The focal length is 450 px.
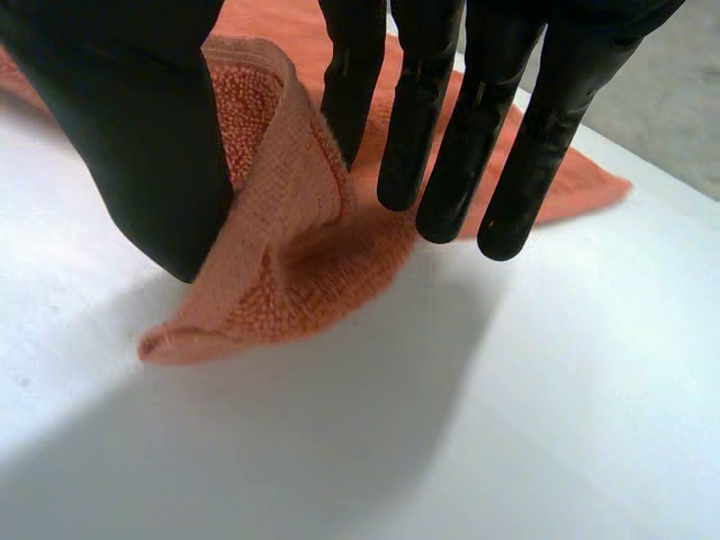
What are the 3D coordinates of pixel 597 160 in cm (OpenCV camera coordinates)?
(26.1, -11.5, 47.5)

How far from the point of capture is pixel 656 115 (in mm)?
522

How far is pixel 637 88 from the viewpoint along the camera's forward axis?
0.521 metres

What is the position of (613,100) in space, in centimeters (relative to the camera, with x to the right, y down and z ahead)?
(31.5, -20.3, 53.7)

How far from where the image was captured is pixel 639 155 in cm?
54.5

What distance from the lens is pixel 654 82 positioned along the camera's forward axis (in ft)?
1.676

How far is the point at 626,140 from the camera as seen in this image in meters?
0.547

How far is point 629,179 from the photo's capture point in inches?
18.34

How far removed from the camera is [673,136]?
52.2cm

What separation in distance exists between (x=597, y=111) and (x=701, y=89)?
103mm

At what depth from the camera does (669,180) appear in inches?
20.47

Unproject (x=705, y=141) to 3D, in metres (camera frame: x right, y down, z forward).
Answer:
(0.406, -0.145, 0.509)

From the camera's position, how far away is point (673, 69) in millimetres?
498
